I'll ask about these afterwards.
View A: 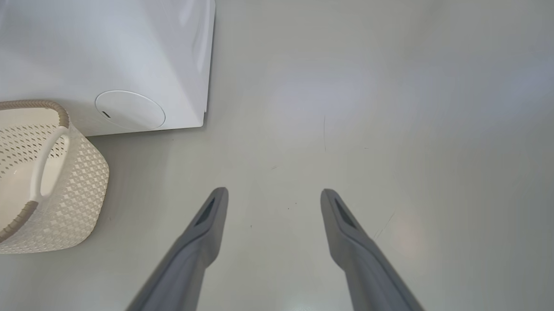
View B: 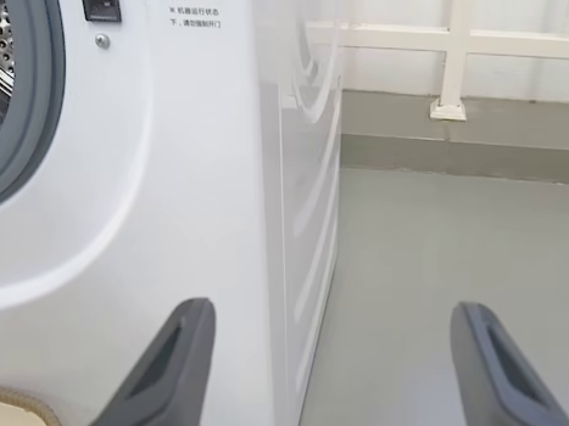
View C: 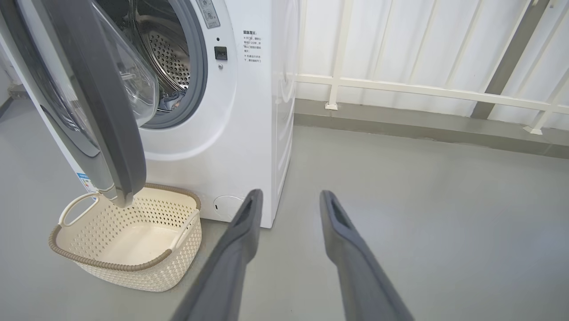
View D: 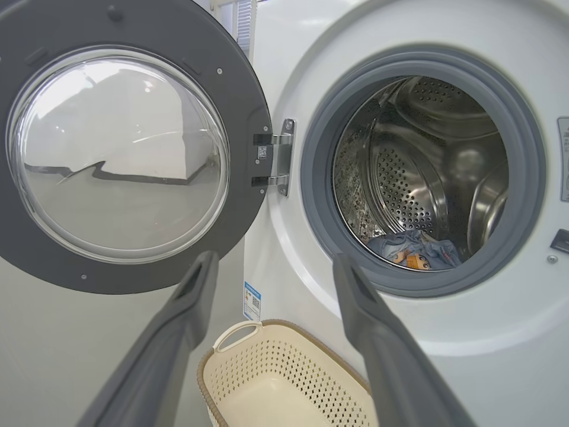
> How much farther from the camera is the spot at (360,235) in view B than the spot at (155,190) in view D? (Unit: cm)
50.7 centimeters
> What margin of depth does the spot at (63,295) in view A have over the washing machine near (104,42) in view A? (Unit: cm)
5.5 centimeters
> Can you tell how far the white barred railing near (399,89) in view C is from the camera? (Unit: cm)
105.3 centimeters
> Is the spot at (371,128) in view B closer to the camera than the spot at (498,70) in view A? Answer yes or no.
no
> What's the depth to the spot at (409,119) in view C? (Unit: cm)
109.9 centimeters
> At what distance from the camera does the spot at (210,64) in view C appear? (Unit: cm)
38.7 centimeters
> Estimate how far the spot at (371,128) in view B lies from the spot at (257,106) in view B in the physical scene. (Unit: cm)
74.9 centimeters
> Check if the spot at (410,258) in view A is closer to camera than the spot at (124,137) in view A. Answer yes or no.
yes
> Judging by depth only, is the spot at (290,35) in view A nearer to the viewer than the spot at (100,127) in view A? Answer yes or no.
no
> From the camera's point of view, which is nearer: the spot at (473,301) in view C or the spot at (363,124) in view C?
the spot at (473,301) in view C
